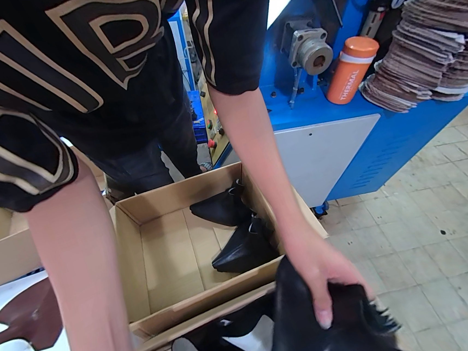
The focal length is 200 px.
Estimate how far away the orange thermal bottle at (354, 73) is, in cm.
75.9
